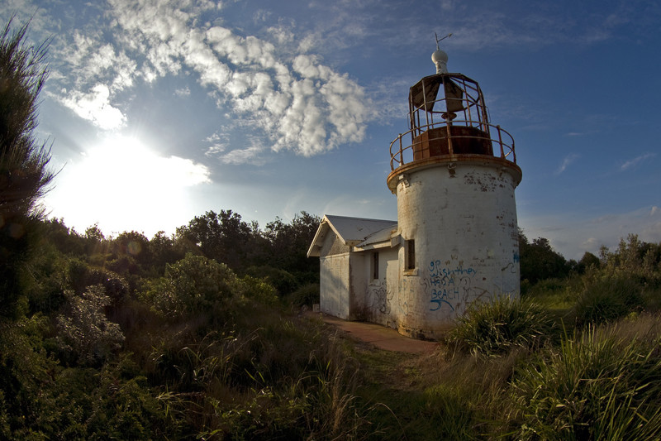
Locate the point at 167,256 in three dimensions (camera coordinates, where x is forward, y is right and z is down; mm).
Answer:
(24562, -11144, 2426)

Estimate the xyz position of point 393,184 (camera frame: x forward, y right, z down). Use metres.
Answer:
(12.09, 2.13, -1.22)

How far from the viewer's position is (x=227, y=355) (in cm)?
528

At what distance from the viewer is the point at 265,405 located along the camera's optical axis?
4.21m

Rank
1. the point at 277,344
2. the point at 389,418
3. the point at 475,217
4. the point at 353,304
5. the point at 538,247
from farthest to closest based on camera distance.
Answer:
the point at 538,247 → the point at 353,304 → the point at 475,217 → the point at 277,344 → the point at 389,418

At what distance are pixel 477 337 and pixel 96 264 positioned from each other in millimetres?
14132

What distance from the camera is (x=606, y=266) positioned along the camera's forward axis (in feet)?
58.8

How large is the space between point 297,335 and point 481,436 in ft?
11.5

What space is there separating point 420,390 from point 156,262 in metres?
22.2

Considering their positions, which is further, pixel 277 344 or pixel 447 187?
pixel 447 187

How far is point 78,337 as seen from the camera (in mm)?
4914

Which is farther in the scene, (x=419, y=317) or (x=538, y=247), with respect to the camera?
(x=538, y=247)

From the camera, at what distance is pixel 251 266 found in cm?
2412

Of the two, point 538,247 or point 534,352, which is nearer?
point 534,352

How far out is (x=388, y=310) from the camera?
1305cm

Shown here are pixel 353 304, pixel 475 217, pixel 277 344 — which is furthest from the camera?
pixel 353 304

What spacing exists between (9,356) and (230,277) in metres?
5.00

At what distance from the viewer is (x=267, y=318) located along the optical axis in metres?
7.60

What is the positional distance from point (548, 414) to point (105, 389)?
4.78m

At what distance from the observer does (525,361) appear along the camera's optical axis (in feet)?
16.8

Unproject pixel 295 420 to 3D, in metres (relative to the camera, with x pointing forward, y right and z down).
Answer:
(3.99, -0.39, 2.22)

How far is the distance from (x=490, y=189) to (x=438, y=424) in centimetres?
726

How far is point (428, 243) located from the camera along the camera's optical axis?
33.9 ft
